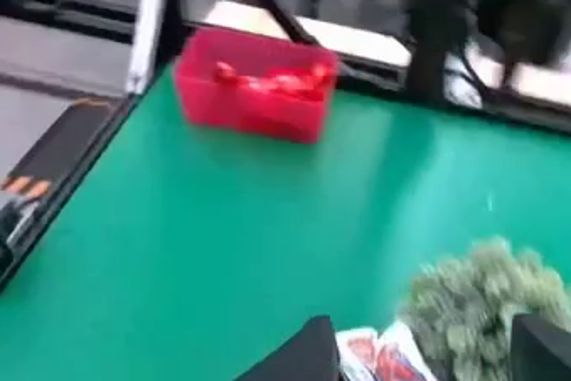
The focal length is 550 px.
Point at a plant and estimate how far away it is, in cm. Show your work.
Pixel: (469, 292)
Opposite edges: (432, 368), (541, 263)
Apparent size = sqrt((541 - 432)^2 + (368 - 263)^2) = 151 px
Physical size: about 12.1 cm
Distance = focal length * physical size / apparent size = 550 * 12.1 / 151 = 44.1 cm
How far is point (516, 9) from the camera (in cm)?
37.2
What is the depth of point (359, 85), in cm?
80.2
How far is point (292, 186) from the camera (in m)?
0.635
